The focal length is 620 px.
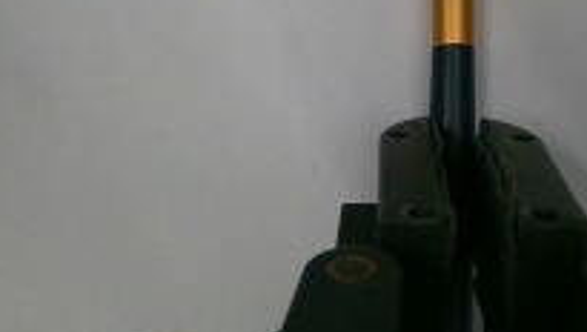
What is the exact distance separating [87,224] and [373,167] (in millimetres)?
54

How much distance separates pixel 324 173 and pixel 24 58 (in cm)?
6.3

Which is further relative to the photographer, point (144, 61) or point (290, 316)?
point (144, 61)

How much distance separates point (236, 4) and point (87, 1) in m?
0.029

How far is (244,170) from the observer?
118 millimetres

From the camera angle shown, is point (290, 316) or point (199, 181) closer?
point (290, 316)

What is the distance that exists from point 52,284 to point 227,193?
37mm

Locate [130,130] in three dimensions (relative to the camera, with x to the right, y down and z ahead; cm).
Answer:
(-3.0, -0.7, 12.3)

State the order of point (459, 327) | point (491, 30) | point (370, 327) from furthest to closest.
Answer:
point (491, 30)
point (459, 327)
point (370, 327)

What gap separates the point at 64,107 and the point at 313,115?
0.157ft

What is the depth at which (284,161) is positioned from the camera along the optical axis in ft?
0.383

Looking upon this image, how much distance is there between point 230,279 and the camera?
0.118m

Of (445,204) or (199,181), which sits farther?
(199,181)

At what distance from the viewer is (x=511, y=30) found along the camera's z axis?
0.109 m

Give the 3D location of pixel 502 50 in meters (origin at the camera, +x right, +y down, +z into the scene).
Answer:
(0.039, -0.021, 0.109)

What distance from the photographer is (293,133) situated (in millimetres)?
117

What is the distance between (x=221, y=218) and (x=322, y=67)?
0.110ft

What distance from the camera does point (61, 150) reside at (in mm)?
125

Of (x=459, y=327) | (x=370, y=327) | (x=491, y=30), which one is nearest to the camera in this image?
(x=370, y=327)

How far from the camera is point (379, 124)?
0.113m

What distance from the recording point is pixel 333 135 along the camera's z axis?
115mm

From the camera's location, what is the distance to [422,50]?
112 millimetres

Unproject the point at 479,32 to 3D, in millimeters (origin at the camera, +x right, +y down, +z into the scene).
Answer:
(34, -25, 110)
